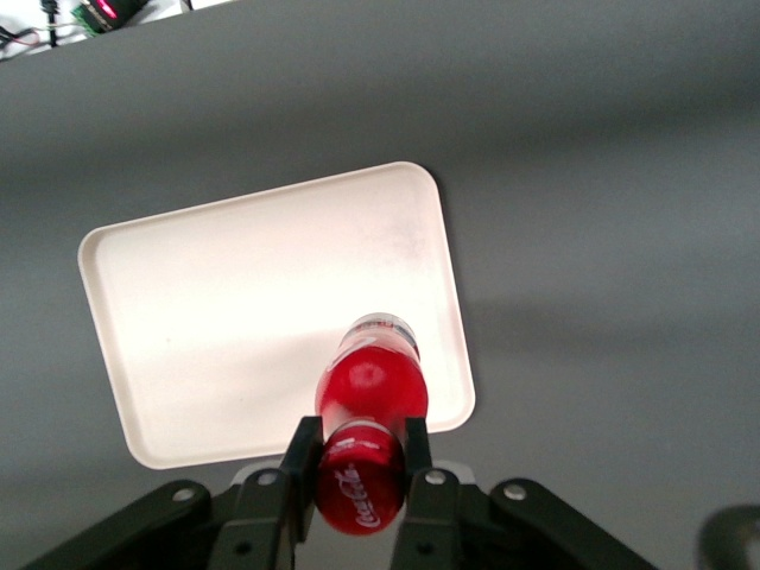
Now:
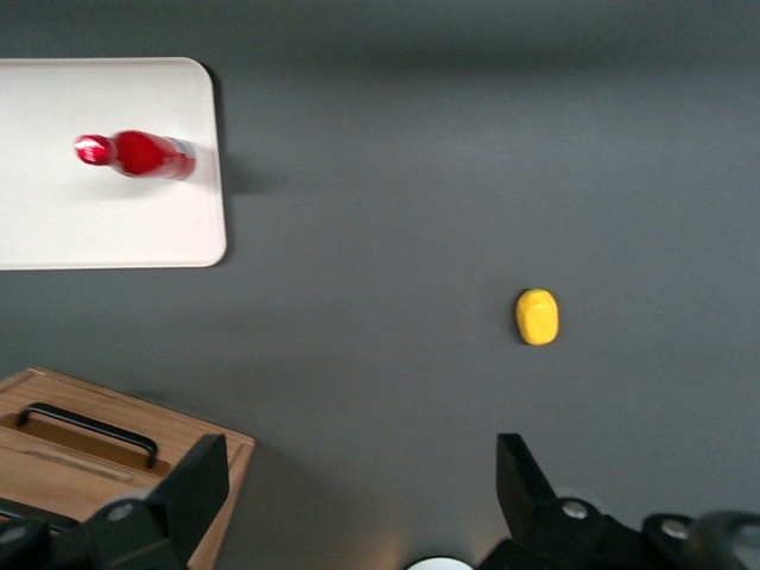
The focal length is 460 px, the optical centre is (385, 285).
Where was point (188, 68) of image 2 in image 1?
[404, 174]
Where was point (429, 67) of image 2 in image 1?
[740, 106]
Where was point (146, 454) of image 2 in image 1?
out of view
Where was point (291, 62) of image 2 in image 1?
[539, 140]
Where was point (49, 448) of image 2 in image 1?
out of view
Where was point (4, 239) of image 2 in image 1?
[189, 425]
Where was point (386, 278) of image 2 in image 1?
[706, 409]
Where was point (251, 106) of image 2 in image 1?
[489, 207]
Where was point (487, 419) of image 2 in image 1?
out of view
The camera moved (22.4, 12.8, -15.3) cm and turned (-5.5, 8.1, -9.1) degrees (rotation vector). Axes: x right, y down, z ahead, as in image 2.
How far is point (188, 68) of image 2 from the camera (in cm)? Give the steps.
Same point in image 1: (404, 174)
Lens distortion: small
Corrected for the turn = (404, 174) rotated by (5.5, -8.1, 9.1) degrees = (360, 125)
Disparity in x = 360 - 188 = 172 px
Pixels from centre = 360 - 385 = -25 px
Depth = (focal length * move right - pixels from centre * move ahead) / disparity = (460 * 22.4 - (-25) * (-15.3)) / 172 = (10304 - 382.5) / 172 = 9921.5 / 172 = 57.7 cm
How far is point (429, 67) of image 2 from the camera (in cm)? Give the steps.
Same point in image 1: (740, 106)
Lens distortion: small
Corrected for the turn = (740, 106) rotated by (5.5, -8.1, 9.1) degrees = (681, 124)
Disparity in x = 681 - 429 = 252 px
Pixels from centre = 681 - 385 = 296 px
Depth = (focal length * move right - pixels from centre * move ahead) / disparity = (460 * 22.4 - 296 * (-15.3)) / 252 = (10304 - (-4528.8)) / 252 = 14832.8 / 252 = 58.9 cm
